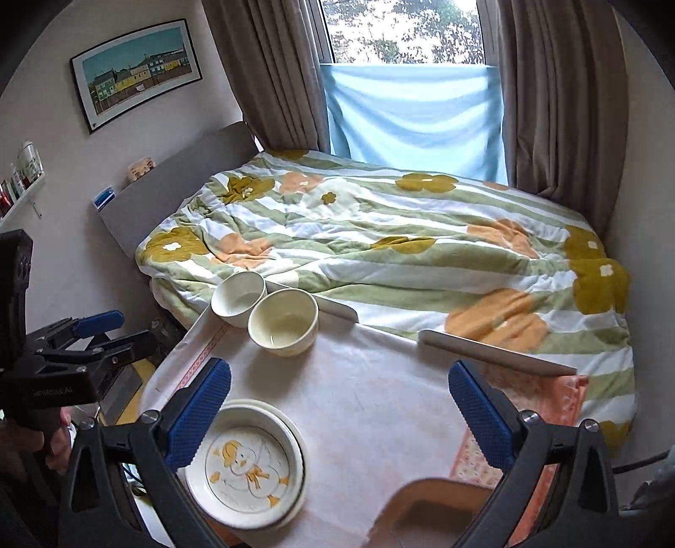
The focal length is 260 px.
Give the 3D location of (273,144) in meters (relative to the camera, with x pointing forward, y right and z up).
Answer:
(1.472, -0.428, 0.941)

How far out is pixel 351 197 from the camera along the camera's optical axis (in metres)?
1.026

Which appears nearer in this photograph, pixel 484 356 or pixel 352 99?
pixel 484 356

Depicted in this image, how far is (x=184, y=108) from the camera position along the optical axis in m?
1.016

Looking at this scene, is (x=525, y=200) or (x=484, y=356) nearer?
(x=484, y=356)

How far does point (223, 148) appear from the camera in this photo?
1.267 metres

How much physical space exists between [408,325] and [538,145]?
102.5 centimetres

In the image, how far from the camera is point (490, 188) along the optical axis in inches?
36.47

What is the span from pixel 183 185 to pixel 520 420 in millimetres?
1483

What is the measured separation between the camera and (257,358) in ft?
1.347

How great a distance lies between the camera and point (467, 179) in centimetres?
101.1

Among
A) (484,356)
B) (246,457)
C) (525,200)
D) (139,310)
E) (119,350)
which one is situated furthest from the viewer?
(139,310)

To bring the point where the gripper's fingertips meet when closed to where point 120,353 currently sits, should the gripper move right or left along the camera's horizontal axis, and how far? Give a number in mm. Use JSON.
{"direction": "left", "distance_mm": 133}

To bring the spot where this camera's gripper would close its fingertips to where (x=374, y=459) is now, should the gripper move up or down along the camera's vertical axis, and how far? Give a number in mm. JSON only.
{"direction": "down", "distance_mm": 180}

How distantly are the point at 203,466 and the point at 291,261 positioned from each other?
680 mm

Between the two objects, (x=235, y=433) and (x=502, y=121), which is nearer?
(x=235, y=433)

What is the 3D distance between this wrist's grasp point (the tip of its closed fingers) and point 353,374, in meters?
0.251

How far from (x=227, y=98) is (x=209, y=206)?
831mm

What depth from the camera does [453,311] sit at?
61.7 centimetres

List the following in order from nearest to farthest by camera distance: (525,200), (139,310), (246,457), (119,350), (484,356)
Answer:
(119,350)
(246,457)
(484,356)
(525,200)
(139,310)

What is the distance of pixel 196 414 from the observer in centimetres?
8.1

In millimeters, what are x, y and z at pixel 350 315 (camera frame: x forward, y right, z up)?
(416, 19, -45)

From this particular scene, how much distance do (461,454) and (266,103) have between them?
69.71 inches

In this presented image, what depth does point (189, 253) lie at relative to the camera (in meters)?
0.879

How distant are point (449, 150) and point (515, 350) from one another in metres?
1.138

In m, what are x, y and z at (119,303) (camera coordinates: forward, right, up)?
(0.956, -1.104, -0.078)

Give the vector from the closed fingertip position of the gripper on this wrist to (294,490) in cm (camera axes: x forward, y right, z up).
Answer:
(9.1, -5.0, -19.0)
